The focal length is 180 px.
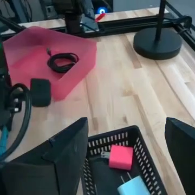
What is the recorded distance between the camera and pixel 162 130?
366 millimetres

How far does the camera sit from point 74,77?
1.485 feet

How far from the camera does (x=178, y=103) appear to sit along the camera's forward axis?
408 mm

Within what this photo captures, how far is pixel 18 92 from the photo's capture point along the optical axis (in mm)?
325

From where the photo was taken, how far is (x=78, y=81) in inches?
18.87

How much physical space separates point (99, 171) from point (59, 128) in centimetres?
13.3

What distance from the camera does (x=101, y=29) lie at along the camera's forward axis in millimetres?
637

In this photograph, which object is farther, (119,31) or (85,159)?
(119,31)

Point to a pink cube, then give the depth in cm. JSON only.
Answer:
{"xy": [121, 156], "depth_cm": 30.6}

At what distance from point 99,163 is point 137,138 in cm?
8.6

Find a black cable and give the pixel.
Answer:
(63, 60)

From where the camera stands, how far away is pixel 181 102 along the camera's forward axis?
0.409 m

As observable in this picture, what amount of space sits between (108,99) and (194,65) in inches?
11.05

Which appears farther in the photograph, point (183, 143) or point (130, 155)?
point (130, 155)

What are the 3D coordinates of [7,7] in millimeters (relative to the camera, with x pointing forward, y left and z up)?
(1562, 761, 766)

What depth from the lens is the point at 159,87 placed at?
1.472ft

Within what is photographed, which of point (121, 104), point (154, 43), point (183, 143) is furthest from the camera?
point (154, 43)

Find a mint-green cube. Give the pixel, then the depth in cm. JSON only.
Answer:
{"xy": [133, 186], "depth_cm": 27.2}

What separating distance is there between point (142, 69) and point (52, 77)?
0.257 metres

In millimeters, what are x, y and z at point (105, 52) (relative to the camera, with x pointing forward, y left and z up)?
(571, -27, 145)
